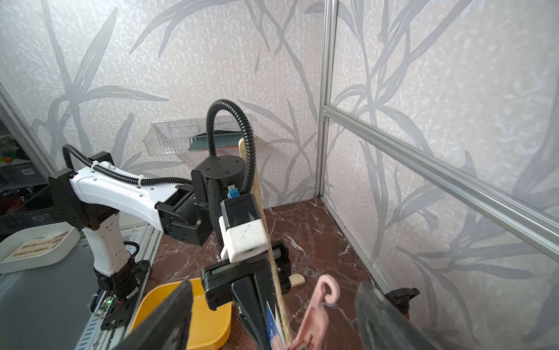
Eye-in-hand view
1. How far left or right should I steer the arm to line up with the pink clothespin at 319,321? I need it in inches. Use signs: + is right.
+1.0
2. Camera frame question: should the TCP go up or down to point at the pink clothespin at 319,321?
down
3. i need the depth for the pink clothespin at 319,321
I need it in inches.
4.5
